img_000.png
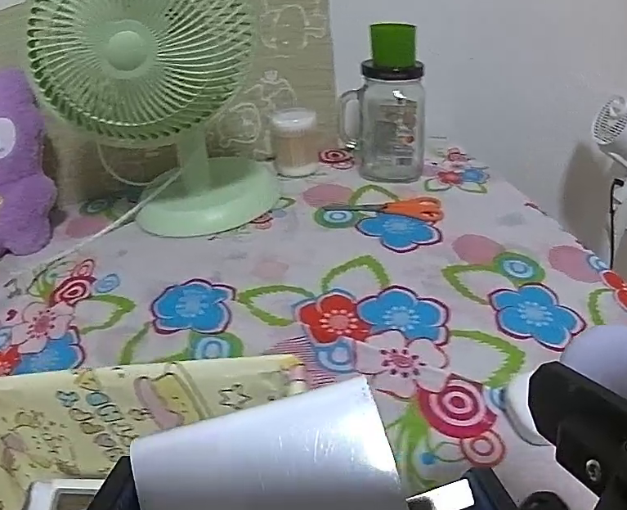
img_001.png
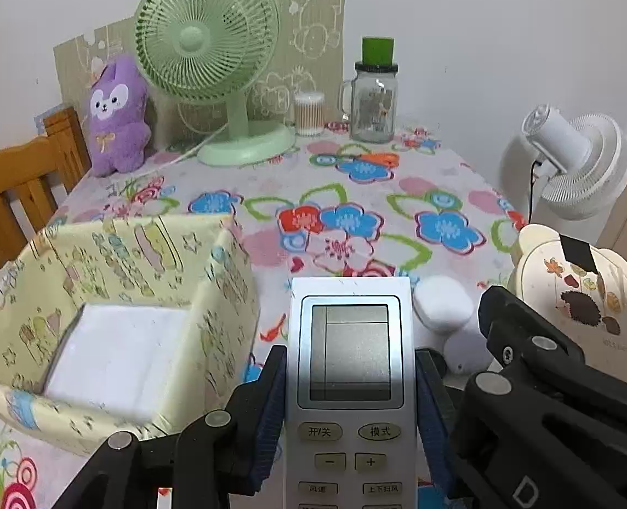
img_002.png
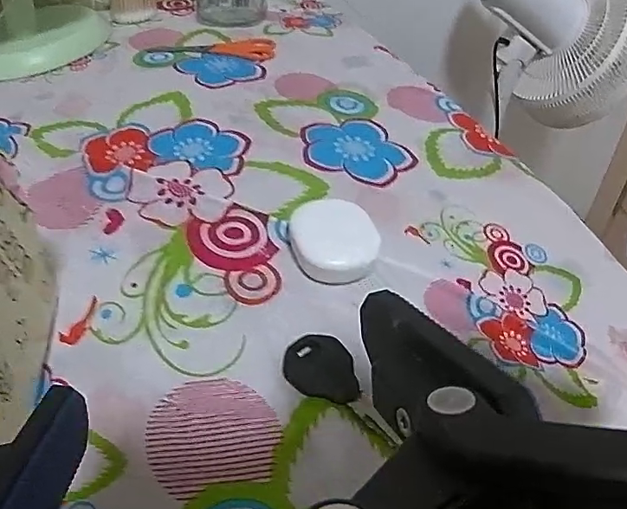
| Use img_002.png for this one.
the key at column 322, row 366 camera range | 237 mm |
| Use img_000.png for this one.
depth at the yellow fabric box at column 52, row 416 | 227 mm |
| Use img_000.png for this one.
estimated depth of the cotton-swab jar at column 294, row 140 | 604 mm |
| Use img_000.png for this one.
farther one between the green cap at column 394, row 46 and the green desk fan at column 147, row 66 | the green cap |
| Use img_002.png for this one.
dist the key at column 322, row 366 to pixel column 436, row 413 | 169 mm |
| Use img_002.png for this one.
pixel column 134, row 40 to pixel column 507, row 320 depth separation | 232 mm |
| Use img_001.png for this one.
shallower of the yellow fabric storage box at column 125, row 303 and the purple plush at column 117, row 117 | the yellow fabric storage box |
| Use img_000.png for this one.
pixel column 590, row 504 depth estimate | 238 mm |
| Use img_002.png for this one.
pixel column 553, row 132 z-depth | 1110 mm |
